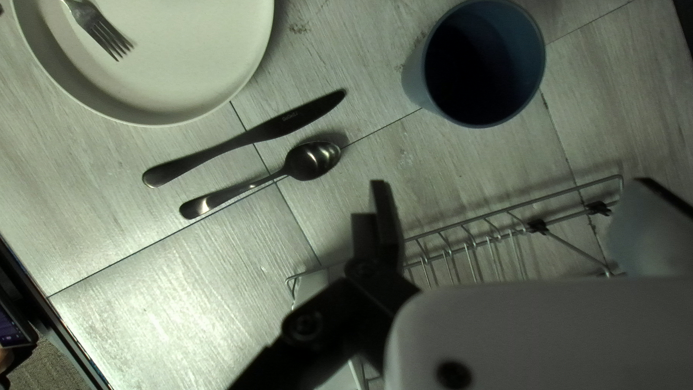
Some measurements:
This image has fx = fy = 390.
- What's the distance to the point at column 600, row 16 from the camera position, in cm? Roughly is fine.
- 41 centimeters from the camera.
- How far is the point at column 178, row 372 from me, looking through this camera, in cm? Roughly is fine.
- Roughly 49 centimeters.
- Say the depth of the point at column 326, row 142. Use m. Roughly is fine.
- About 0.42 meters from the camera.
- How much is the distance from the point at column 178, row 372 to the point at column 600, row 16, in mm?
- It's about 634 millimeters.
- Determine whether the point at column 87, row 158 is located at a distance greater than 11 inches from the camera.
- yes
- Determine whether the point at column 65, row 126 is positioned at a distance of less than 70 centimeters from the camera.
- yes
